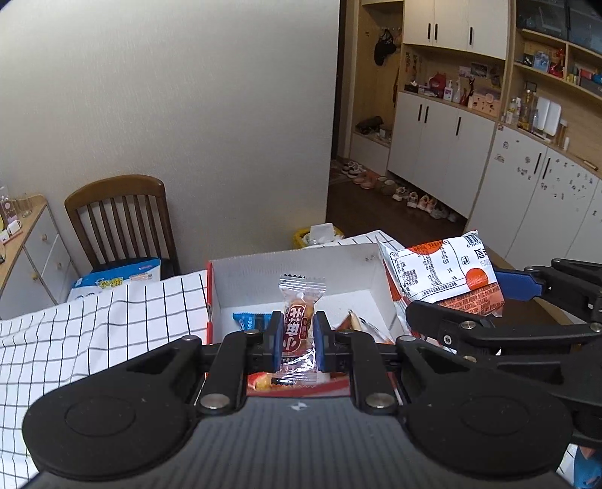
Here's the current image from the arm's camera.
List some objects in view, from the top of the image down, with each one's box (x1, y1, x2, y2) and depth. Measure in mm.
- white cabinet: [388, 92, 428, 182], 1999 mm
- white cabinet: [410, 101, 458, 197], 1824 mm
- white cabinet: [436, 111, 495, 217], 1650 mm
- white cabinet: [468, 126, 547, 257], 1362 mm
- brown wooden chair: [65, 175, 180, 279], 948 mm
- shoe: [392, 186, 410, 201], 2354 mm
- shoe: [407, 192, 418, 208], 2281 mm
- yellow basket: [293, 226, 344, 249], 1380 mm
- white cardboard box: [207, 244, 403, 343], 475 mm
- blue snack package: [233, 313, 272, 331], 395 mm

